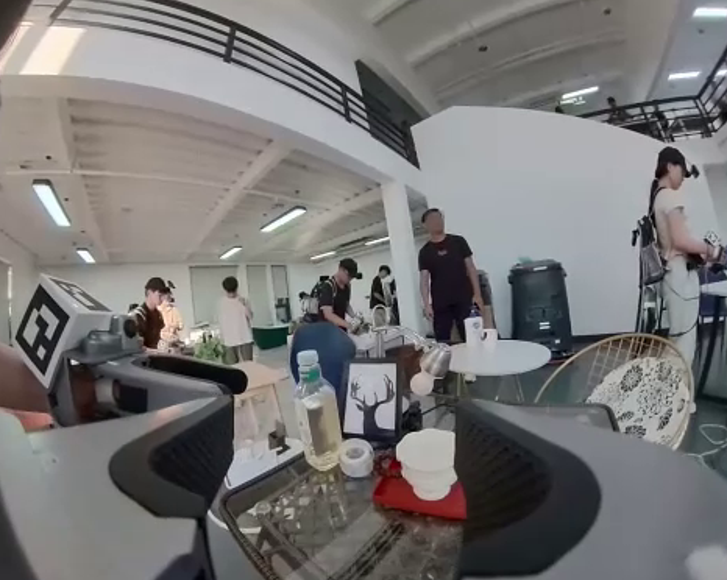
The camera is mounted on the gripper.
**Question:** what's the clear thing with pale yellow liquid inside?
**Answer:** it's a plastic bottle with a light-coloured cap.

**Question:** Who's farther from the camera here, the cup seen at (428, 460) or the spot at (237, 265)?
**Answer:** The spot at (237, 265).

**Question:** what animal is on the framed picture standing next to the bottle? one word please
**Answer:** deer

**Question:** Say the depth of the spot at (373, 382). Write numbers in words.
**Answer:** Two feet.

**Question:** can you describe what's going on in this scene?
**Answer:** it's a big white indoor space with a railed upper level, where several people are standing around or working at tables, some wearing caps and backpacks. up close, between two dark gripper jaws, there's a small table with a bottle, a roll of tape, a framed deer picture and a white item on something red.

**Question:** How far away from the viewer does the spot at (158, 208) sit? Write numbers in words.
**Answer:** Nine feet.

**Question:** Range to the spot at (245, 186)? Write numbers in words.
**Answer:** Eight feet.

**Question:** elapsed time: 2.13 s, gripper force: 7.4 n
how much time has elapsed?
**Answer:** 2.13 s have elapsed.

